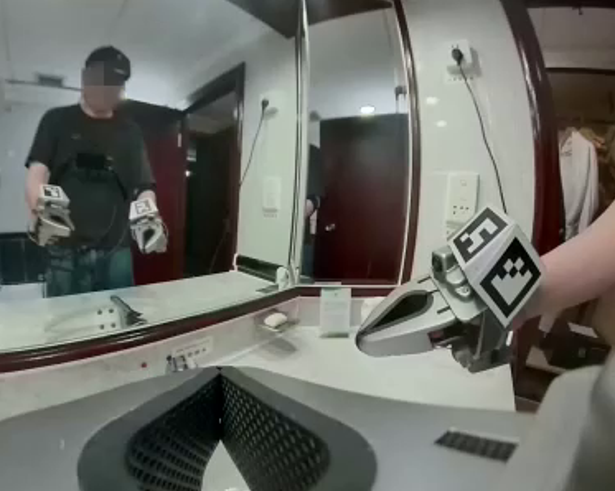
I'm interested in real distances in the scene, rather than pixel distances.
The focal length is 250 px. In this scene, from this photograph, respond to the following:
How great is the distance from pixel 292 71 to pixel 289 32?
18.9 centimetres

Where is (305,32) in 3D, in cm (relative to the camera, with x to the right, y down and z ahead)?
(4.4, -66.4, 66.0)

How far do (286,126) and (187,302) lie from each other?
2.802 ft

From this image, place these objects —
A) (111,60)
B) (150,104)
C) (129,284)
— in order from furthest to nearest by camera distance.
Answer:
(150,104) > (129,284) > (111,60)

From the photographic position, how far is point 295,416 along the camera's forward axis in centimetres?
7.2

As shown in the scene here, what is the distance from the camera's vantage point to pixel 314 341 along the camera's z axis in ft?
2.222

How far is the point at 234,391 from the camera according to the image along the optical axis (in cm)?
9.1

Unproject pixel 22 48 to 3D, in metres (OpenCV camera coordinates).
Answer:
(-1.512, -1.220, 0.560)

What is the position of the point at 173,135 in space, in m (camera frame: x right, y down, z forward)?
(-0.930, -0.828, 1.544)

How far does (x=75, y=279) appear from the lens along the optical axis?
0.675 meters

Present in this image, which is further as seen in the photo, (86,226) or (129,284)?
(129,284)

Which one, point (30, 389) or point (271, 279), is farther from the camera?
point (271, 279)

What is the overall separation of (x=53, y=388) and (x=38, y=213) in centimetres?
51.3

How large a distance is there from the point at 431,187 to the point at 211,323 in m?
0.751

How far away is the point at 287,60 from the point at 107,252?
46.69 inches

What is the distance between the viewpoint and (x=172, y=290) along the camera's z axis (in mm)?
882

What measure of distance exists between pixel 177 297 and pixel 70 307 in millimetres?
391

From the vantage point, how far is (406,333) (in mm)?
246

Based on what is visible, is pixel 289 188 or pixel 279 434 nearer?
pixel 279 434

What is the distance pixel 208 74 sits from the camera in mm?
1348

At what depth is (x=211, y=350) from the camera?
484 mm

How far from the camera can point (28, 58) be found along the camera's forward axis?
65.2cm

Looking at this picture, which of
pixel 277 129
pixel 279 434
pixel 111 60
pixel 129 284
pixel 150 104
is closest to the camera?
pixel 279 434
